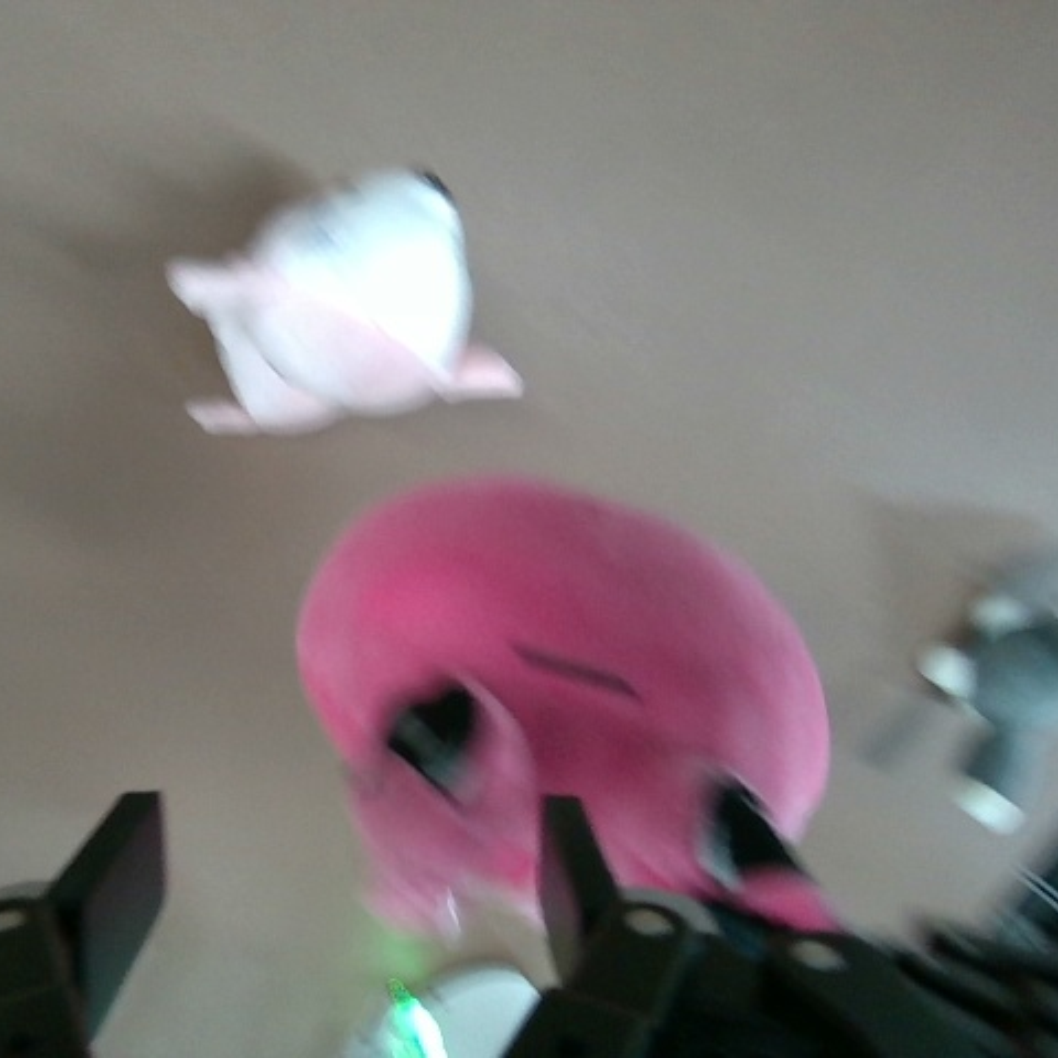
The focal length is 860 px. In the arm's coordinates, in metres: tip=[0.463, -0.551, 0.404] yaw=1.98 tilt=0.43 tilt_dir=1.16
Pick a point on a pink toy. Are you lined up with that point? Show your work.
Pink toy: at (516, 640)
Going straight down, the gripper lands at: (184, 395)
Gap right in the picture ≈ 0.072 m
Gap up in the picture ≈ -0.008 m
Picture right, in the arm's axes = (cos(yaw), sin(yaw)) = (cos(1.98), sin(1.98)) = (-0.398, 0.917)
Picture up, in the arm's axes = (-sin(yaw), cos(yaw)) = (-0.917, -0.398)
Move = gap right · picture right + gap up · picture up = 0.072 · (-0.398, 0.917) + (-0.008) · (-0.917, -0.398) = (-0.021, 0.069) m
Target = tip + move = (0.463, -0.551) + (-0.021, 0.069) = (0.442, -0.482) m
Length of the move = √((-0.021)² + 0.069²) = 0.072 m
Lined up (within 0.02 m)? 0.072 ≥ 0.02, so no
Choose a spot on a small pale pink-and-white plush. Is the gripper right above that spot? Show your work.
Small pale pink-and-white plush: at (340, 318)
Going straight down, the gripper lands at: (184, 395)
Gap right in the picture ≈ 0.062 m
Gap up in the picture ≈ 0.065 m
Picture right, in the arm's axes = (cos(yaw), sin(yaw)) = (cos(1.98), sin(1.98)) = (-0.398, 0.917)
Picture up, in the arm's axes = (-sin(yaw), cos(yaw)) = (-0.917, -0.398)
Move = gap right · picture right + gap up · picture up = 0.062 · (-0.398, 0.917) + 0.065 · (-0.917, -0.398) = (-0.084, 0.031) m
Target = tip + move = (0.463, -0.551) + (-0.084, 0.031) = (0.379, -0.520) m
Length of the move = √((-0.084)² + 0.031²) = 0.090 m
Lined up (within 0.02 m)? 0.090 ≥ 0.02, so no
